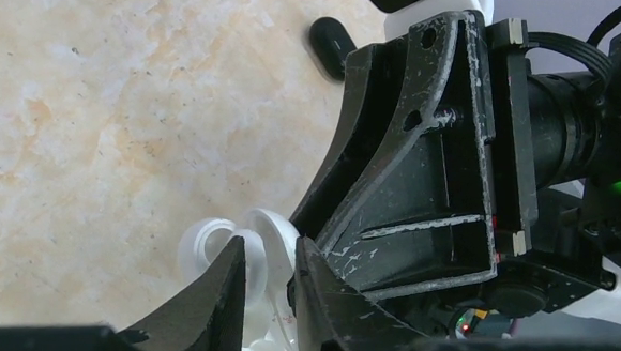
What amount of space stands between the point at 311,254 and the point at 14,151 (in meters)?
0.263

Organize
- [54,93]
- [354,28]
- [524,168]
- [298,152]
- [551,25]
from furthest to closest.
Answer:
[551,25] → [354,28] → [298,152] → [54,93] → [524,168]

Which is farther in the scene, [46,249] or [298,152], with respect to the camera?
[298,152]

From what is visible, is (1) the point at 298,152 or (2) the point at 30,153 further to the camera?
(1) the point at 298,152

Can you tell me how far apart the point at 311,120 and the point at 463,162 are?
26.5cm

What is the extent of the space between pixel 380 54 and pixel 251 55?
0.762 ft

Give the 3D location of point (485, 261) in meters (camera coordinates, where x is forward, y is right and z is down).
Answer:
(0.180, 0.066, 0.033)

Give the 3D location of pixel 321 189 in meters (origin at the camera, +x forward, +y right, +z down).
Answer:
(0.196, 0.004, 0.006)

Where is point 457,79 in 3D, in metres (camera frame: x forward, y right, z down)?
(0.178, 0.054, -0.036)

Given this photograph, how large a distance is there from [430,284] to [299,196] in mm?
237

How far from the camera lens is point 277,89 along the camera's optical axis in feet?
1.400

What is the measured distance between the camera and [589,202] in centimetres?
26.3

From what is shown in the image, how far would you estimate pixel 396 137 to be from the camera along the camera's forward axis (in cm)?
17.5

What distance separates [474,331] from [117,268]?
341mm

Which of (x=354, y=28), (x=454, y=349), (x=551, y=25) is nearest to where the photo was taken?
(x=454, y=349)

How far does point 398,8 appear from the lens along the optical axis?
0.226m

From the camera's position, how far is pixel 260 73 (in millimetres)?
421

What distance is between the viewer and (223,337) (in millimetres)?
102

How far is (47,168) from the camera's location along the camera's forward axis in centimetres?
30.7

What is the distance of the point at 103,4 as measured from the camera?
36.3 centimetres

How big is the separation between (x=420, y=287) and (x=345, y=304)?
8.8 cm

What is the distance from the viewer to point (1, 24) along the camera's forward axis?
0.318m

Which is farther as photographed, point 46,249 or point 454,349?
point 46,249
